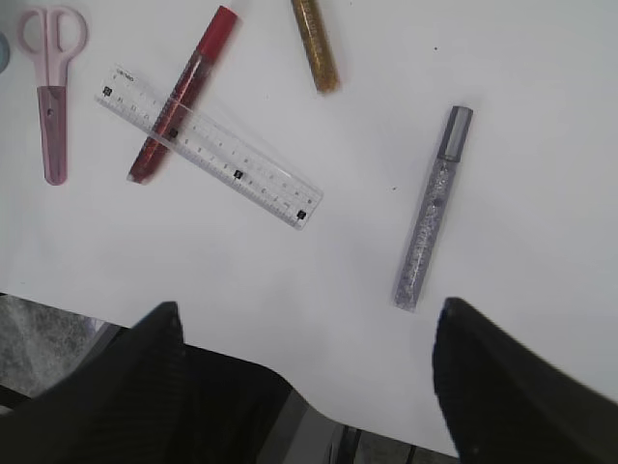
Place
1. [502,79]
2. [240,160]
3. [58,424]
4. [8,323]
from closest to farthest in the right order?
[58,424]
[502,79]
[240,160]
[8,323]

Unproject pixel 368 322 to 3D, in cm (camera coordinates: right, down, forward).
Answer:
(3.8, 7.2, 31.5)

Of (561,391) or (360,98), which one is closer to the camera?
(561,391)

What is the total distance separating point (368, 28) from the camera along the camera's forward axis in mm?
296

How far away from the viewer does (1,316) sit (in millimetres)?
1226

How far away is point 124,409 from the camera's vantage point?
0.277 feet

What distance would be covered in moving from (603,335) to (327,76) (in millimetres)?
231

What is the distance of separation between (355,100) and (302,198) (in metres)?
0.072

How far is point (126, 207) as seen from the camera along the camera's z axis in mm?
338

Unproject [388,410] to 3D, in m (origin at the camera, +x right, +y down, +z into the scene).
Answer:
(0.052, 0.132, 0.319)

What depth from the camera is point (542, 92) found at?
282 mm

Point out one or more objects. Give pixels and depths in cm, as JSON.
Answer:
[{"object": "silver glue pen", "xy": [432, 209], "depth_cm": 28.9}]

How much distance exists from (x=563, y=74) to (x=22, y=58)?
359 millimetres

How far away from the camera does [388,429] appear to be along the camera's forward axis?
321 mm

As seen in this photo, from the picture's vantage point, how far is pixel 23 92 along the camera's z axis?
1.122 feet

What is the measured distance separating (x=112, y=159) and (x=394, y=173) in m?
0.196

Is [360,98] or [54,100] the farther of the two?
[54,100]

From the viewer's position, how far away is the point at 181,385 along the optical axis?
11.5cm
